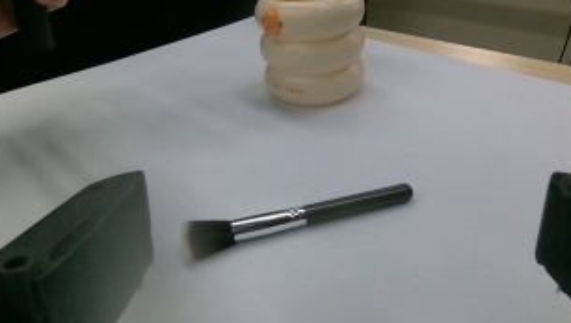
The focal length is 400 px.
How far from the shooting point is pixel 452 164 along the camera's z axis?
0.292 m

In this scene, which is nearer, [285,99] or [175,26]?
[285,99]

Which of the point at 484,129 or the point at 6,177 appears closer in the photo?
the point at 484,129

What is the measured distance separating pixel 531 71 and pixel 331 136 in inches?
11.00

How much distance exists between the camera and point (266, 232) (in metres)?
0.253

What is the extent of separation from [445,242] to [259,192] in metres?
0.130

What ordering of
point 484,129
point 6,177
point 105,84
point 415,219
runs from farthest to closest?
1. point 105,84
2. point 6,177
3. point 484,129
4. point 415,219

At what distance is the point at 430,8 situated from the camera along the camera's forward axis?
5.004ft

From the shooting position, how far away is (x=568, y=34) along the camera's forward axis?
1.234 metres

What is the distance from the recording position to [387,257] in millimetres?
228

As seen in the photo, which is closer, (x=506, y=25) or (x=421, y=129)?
(x=421, y=129)

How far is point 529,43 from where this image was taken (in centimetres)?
132.8

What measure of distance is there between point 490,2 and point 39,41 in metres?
1.445

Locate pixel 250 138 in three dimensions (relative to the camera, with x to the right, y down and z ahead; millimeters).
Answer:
(-30, -20, 357)

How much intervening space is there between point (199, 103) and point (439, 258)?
29.7 cm

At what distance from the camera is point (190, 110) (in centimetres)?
41.8

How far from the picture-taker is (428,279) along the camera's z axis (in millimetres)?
211

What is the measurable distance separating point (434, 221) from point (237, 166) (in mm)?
155

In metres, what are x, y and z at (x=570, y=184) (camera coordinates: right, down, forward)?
(0.057, 0.005, 0.077)

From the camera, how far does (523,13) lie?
4.262 feet

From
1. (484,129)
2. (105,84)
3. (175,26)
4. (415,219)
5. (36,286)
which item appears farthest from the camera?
(175,26)

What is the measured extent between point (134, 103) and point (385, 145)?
0.280 metres

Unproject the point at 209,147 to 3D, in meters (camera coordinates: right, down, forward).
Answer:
(-0.065, -0.012, 0.351)
